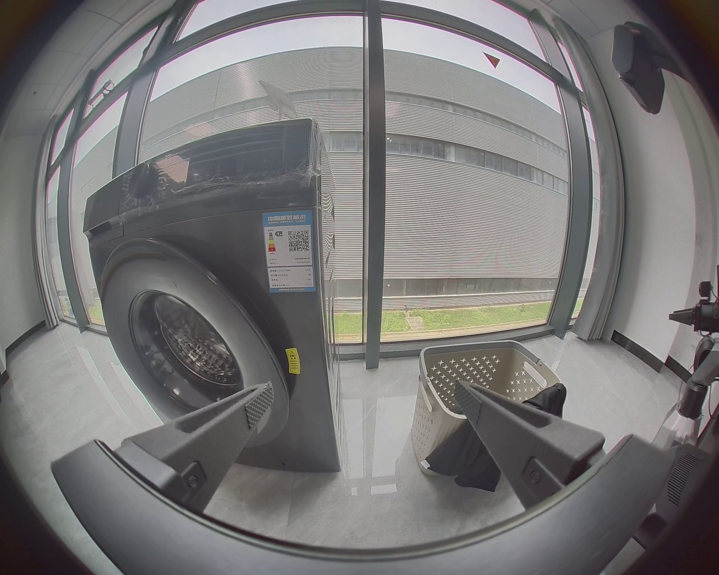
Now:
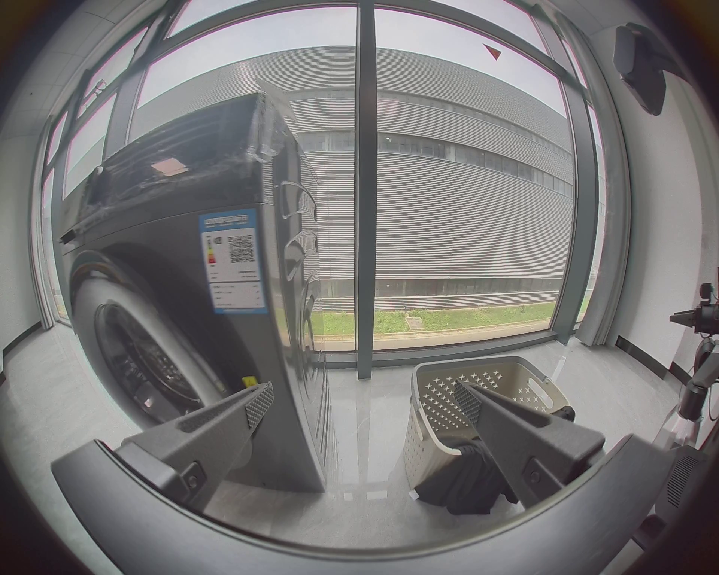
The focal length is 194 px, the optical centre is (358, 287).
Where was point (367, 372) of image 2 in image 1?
[375, 362]
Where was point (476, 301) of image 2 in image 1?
[476, 296]
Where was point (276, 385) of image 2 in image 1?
[314, 354]
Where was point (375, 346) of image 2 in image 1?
[382, 339]
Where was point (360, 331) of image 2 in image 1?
[369, 325]
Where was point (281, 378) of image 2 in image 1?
[319, 353]
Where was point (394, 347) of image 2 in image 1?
[400, 339]
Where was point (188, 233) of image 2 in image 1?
[251, 226]
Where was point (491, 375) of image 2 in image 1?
[490, 359]
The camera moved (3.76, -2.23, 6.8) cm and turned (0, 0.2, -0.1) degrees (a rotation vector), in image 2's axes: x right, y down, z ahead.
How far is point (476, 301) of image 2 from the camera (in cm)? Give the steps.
Same point in image 1: (476, 296)
Lens distortion: too large to triangulate
Depth ≈ 96.4 cm
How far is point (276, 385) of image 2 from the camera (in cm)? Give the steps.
Same point in image 1: (314, 354)
Lens distortion: too large to triangulate
Depth ≈ 22.9 cm
